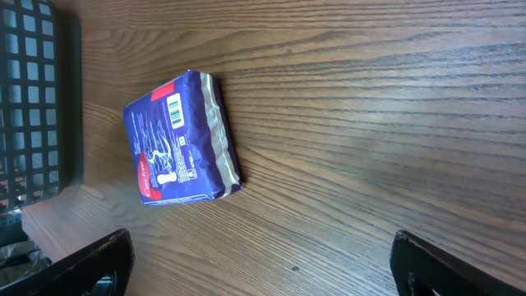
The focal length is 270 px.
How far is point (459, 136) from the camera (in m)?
0.19
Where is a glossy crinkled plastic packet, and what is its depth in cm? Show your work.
Pixel: (179, 138)
Edges: (168, 82), (193, 201)
Size in the image = sqrt((193 - 168)^2 + (201 - 82)^2) = 122 px
Actual size ≈ 12.2 cm
Distance = focal length * actual size / size in the image = 270 * 12.2 / 122 = 27.0 cm
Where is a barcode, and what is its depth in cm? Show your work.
Pixel: (174, 99)
Edges: (172, 95), (178, 127)
Size in the image = sqrt((178 - 172)^2 + (127 - 95)^2) = 33 px
Actual size ≈ 3.2 cm
Distance = focal length * actual size / size in the image = 270 * 3.2 / 33 = 26.2 cm
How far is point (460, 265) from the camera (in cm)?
6.7
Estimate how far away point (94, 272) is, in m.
0.07
